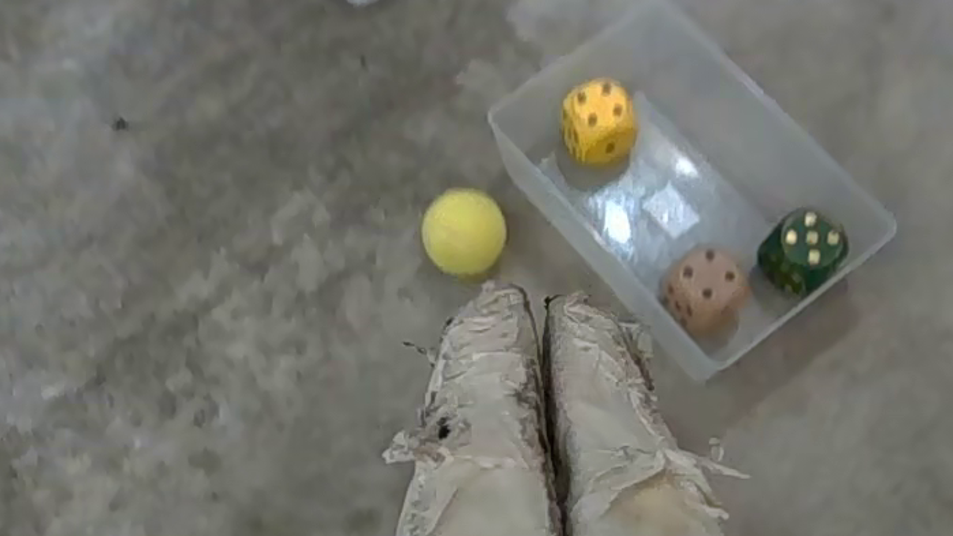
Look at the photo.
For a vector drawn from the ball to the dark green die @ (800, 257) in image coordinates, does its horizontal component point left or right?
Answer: right
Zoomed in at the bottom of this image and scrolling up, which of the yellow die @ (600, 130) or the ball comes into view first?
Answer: the ball
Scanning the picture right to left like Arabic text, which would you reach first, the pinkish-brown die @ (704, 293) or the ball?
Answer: the pinkish-brown die
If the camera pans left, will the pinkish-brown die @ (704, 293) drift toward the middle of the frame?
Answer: no
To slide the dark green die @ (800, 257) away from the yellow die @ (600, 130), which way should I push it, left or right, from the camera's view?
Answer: right
